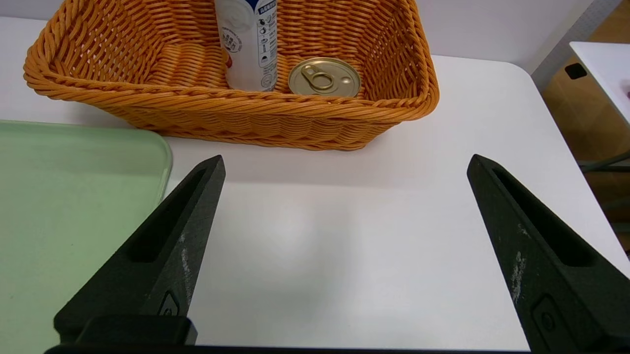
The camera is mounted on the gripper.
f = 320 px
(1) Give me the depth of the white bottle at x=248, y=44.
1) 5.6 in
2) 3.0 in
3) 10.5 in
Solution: 3
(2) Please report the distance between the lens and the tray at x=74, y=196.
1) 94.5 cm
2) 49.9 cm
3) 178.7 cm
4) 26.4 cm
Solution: 4
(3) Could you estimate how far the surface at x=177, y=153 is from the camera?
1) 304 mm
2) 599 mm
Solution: 1
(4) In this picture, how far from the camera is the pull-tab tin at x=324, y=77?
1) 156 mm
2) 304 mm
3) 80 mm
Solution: 2
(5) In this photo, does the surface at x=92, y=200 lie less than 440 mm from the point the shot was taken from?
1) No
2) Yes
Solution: 2
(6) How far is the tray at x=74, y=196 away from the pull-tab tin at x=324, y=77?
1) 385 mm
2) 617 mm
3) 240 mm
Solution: 3
